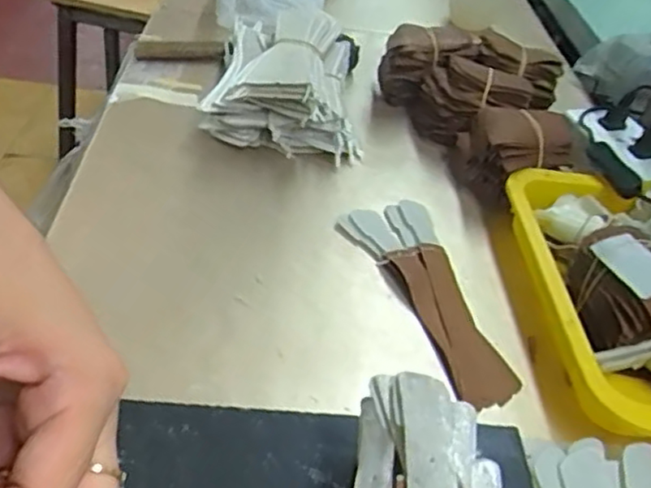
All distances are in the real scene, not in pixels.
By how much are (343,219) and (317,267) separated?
57 mm

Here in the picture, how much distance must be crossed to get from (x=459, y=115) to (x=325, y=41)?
0.16m

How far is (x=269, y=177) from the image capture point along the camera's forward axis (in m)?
0.56

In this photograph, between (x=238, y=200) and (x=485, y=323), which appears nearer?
(x=485, y=323)

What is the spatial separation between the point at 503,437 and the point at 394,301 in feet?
0.49

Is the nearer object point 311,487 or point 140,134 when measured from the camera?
point 311,487

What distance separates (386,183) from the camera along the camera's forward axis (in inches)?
22.75

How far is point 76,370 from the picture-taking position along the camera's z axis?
17.9 centimetres

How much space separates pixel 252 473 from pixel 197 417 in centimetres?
4.2

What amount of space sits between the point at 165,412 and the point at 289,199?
0.26 metres

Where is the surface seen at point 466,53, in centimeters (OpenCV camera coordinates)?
(14.7, -19.9, 67.1)

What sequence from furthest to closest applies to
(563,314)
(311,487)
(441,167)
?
(441,167) > (563,314) > (311,487)

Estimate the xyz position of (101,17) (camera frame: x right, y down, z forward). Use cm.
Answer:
(-43.6, -44.2, 124.5)

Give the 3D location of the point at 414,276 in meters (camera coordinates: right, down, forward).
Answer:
(0.067, 0.024, 0.480)

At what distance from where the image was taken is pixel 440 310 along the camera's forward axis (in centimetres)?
45.9

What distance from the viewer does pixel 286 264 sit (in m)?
0.48

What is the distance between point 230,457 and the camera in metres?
0.30

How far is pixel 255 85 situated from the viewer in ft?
1.80

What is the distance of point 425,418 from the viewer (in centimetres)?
26.2

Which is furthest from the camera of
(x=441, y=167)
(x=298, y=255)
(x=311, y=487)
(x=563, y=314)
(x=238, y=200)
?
(x=441, y=167)

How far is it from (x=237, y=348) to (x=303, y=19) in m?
0.43

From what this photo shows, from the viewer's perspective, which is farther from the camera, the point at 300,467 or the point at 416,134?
the point at 416,134

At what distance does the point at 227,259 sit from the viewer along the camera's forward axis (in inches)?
18.87
